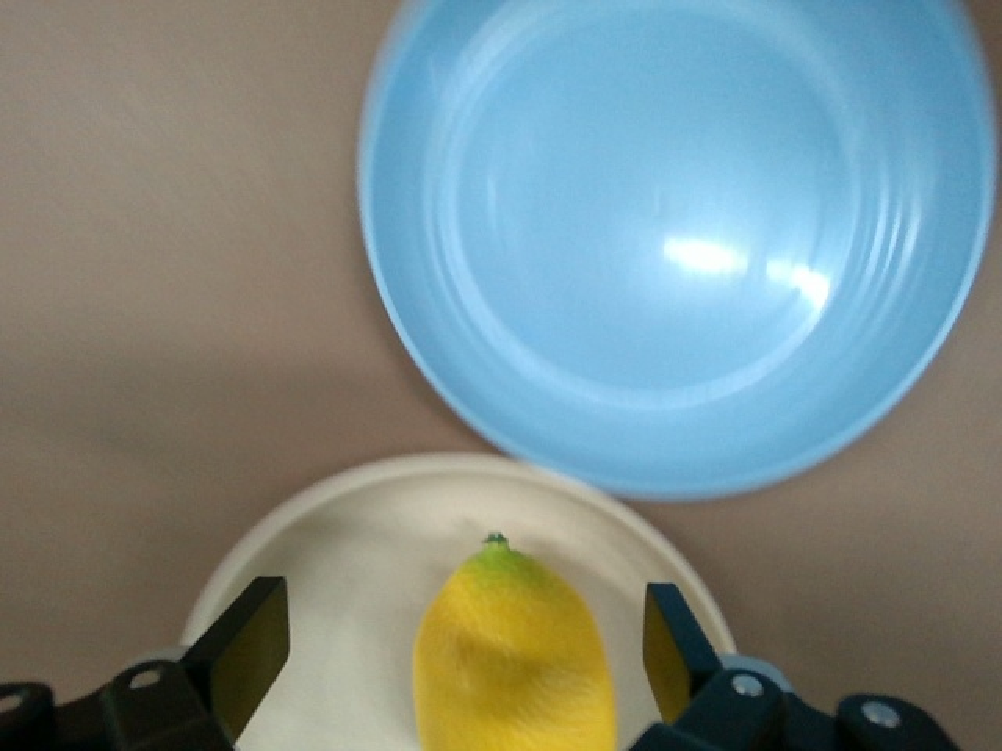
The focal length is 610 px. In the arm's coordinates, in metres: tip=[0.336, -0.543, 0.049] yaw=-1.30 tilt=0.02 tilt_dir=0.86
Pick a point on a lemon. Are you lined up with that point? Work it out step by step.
Lemon: pixel (514, 648)
Spot straight below the gripper: (474, 571)
Error right in the image ≈ 0.013 m
Error up in the image ≈ -0.017 m
Image right, in the arm's axes = (cos(yaw), sin(yaw)) = (cos(-1.30), sin(-1.30)) = (0.267, -0.964)
Image up, in the arm's axes = (-sin(yaw), cos(yaw)) = (0.964, 0.267)
Move = error right × image right + error up × image up = 0.013 × (0.267, -0.964) + (-0.017) × (0.964, 0.267) = (-0.013, -0.017) m
New position = tip + move = (0.336, -0.543) + (-0.013, -0.017) = (0.323, -0.560) m
Distance to move = √((-0.013)² + (-0.017)²) = 0.021 m
Lined up (within 0.02 m)? 0.021 ≥ 0.02, so no
